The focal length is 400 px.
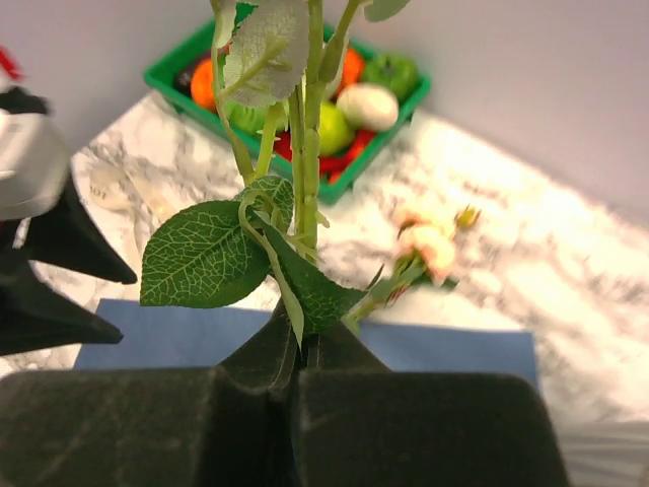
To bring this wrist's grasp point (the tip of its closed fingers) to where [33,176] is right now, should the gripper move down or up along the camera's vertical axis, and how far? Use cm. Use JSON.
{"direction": "up", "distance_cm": 4.8}

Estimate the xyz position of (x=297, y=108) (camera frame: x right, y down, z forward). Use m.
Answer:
(-0.008, -0.038, 0.110)

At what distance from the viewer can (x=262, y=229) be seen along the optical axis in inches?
4.06

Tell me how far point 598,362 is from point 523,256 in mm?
147

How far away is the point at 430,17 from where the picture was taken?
1.636 feet

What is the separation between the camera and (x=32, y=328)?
23.5 centimetres

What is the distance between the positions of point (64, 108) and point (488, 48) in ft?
2.008

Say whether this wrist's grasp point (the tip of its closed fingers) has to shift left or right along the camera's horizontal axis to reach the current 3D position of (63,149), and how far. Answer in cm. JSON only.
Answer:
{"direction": "left", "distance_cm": 11.4}

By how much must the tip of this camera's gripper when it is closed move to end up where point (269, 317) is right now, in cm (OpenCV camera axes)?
(-6.6, 6.9, 34.4)

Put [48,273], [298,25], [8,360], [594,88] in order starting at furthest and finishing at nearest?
[48,273], [8,360], [594,88], [298,25]

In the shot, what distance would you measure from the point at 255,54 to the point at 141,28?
2.237 feet

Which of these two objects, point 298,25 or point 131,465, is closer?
point 131,465

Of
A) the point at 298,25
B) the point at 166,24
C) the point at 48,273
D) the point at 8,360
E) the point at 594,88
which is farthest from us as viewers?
the point at 166,24

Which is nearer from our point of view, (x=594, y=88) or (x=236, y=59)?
(x=236, y=59)

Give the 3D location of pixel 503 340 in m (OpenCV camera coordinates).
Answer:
(0.207, 0.111, 0.466)

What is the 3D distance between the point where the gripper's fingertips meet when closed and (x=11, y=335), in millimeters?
204

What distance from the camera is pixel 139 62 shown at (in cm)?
66.3

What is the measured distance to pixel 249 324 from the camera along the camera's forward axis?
49.0cm

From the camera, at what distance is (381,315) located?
48.7cm

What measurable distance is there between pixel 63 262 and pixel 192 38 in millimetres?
487

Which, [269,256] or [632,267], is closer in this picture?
[269,256]

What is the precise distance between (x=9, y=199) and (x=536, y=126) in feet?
1.842

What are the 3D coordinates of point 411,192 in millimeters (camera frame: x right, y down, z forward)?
(118, -75, 562)

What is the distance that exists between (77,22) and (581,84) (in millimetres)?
664

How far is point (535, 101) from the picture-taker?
0.495 m

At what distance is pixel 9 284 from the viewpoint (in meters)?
0.188

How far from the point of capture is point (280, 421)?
5.1 cm
